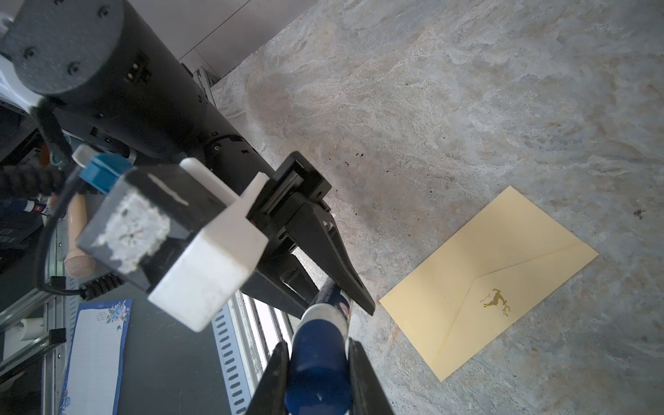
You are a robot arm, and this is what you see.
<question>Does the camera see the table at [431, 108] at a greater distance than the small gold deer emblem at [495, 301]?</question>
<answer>yep</answer>
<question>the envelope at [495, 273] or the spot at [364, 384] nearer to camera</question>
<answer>The spot at [364, 384] is closer to the camera.</answer>
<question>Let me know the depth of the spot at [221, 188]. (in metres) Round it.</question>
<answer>0.10 m or so.</answer>
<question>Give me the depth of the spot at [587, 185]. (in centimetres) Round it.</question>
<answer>28 cm, roughly.</answer>
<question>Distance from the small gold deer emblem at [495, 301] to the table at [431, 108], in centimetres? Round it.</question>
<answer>~27 cm</answer>
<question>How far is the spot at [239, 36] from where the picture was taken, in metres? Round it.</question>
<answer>Roughly 0.55 m.</answer>
